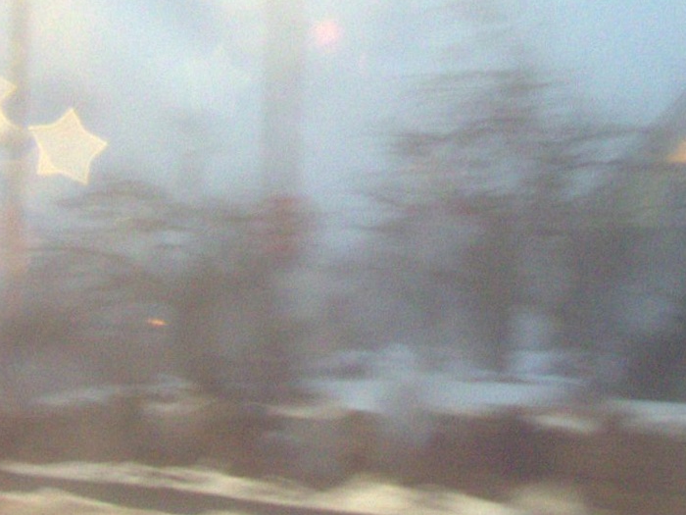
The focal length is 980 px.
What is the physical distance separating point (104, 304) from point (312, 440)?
5.04 metres

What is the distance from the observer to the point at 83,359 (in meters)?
14.4

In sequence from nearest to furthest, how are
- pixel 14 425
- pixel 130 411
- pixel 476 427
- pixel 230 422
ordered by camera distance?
pixel 476 427
pixel 230 422
pixel 130 411
pixel 14 425

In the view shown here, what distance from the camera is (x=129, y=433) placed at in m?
11.0

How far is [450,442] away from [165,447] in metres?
3.71

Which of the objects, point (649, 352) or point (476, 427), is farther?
point (649, 352)

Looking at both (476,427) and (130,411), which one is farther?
(130,411)

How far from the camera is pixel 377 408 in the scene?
29.8 ft

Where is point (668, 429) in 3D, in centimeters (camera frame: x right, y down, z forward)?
(243, 124, 715)

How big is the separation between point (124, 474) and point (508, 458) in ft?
15.1

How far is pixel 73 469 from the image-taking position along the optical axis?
11164 mm

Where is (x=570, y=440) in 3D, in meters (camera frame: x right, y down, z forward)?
(1.84, 1.43, 7.73)

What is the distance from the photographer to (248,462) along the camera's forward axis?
9677mm

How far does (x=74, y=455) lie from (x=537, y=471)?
5.86 metres

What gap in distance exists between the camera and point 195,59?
182 centimetres

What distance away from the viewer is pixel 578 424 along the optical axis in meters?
7.76

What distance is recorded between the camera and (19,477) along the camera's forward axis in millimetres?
11042

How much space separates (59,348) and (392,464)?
6.43 meters

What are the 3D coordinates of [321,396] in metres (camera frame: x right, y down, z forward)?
(-0.22, 1.49, 10.66)

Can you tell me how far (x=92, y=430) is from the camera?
1143 cm

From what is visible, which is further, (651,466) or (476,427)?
(476,427)

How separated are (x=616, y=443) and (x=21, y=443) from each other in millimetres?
7800

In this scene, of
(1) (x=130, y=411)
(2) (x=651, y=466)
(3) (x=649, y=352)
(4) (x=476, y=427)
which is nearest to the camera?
(2) (x=651, y=466)
